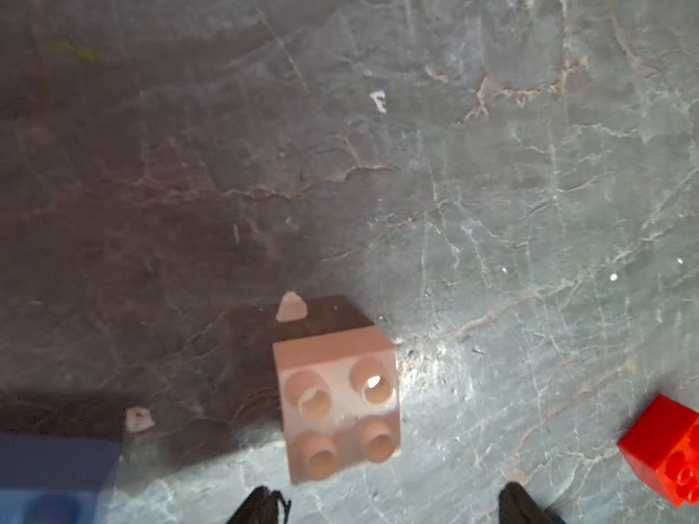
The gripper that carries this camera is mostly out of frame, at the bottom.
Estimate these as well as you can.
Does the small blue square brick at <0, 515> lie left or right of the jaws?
left

